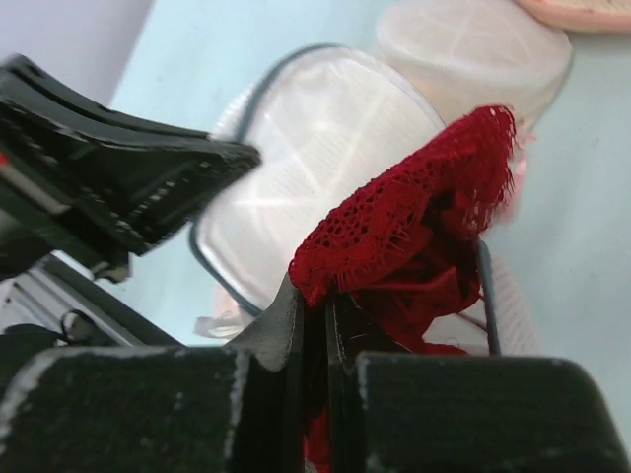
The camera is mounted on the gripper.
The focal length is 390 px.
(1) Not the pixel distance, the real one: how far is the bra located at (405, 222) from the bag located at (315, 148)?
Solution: 11.4cm
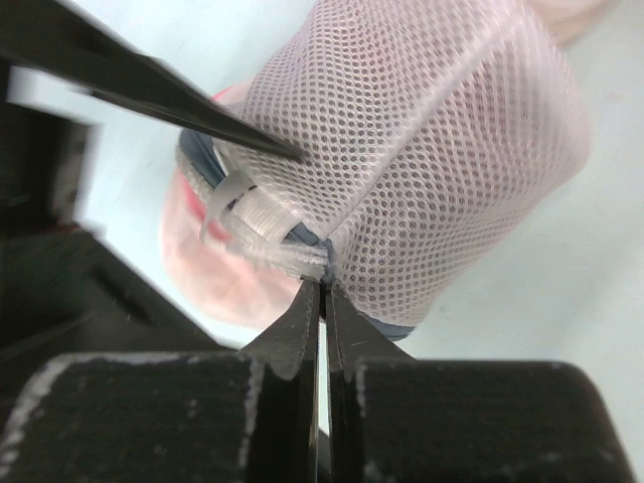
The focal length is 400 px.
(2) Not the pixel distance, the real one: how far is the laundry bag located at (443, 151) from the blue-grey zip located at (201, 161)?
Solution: 10.0cm
